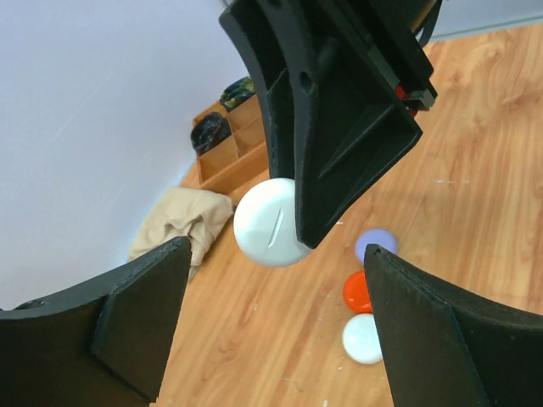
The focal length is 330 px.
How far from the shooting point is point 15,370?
57mm

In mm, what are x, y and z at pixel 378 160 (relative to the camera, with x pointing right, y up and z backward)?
(52, 23, -169)

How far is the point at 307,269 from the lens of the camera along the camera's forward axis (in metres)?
0.44

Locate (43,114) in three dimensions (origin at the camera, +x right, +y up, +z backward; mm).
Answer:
(-397, 156, -557)

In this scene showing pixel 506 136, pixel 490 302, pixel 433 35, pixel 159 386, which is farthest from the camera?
pixel 433 35

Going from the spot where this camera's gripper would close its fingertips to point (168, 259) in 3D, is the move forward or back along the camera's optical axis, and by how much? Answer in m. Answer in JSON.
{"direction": "back", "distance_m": 0.027}

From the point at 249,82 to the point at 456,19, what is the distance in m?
0.42

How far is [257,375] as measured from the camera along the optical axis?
39.2cm

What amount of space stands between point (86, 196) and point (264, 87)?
57.7 cm

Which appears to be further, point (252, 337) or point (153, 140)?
point (153, 140)

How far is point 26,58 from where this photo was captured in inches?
20.86

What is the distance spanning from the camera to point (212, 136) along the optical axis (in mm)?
643

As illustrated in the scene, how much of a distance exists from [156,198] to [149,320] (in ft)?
2.21

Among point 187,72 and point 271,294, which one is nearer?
point 271,294

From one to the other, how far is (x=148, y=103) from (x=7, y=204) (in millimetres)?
316

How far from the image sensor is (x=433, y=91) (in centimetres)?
15.9

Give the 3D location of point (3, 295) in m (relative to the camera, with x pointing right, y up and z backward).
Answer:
(-0.458, -0.149, -0.549)

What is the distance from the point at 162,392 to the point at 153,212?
13.57 inches

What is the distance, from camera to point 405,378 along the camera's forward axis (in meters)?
0.10

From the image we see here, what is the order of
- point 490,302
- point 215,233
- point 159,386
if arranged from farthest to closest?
point 215,233
point 159,386
point 490,302

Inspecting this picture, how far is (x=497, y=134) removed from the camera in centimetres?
40.6

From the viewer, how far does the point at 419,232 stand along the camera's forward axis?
38.8 cm

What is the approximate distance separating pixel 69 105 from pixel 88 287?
0.62 m

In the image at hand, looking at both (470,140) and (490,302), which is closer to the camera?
(490,302)

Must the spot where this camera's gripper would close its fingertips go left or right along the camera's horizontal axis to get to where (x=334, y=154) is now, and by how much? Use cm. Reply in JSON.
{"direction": "right", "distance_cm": 2.9}

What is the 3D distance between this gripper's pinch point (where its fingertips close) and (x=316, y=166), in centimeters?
4.4

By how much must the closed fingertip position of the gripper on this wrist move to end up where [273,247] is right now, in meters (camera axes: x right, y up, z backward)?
(-0.001, -0.002, -0.021)
